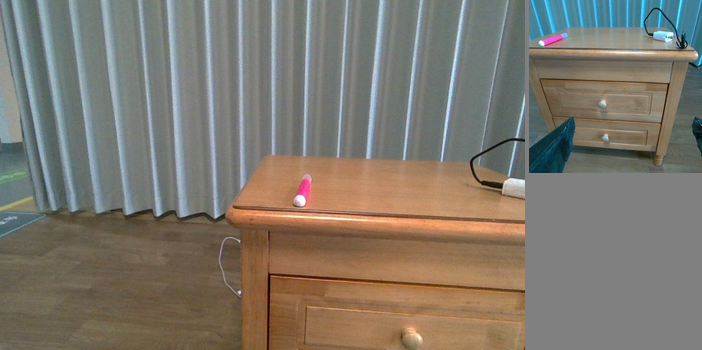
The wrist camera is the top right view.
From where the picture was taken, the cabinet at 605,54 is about 34.9cm away.
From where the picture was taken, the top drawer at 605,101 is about 43.3cm away.
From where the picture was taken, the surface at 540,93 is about 44.9cm away.
